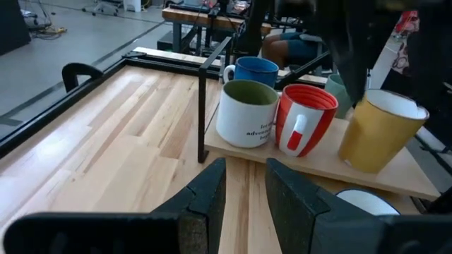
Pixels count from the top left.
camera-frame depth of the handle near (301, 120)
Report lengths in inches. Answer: 12.9in
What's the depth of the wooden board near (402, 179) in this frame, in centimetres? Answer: 38.9cm
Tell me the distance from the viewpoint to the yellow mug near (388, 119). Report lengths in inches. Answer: 12.7in
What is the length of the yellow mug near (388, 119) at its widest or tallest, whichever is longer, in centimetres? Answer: 13.8cm
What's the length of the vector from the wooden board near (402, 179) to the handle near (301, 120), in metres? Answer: 0.227m
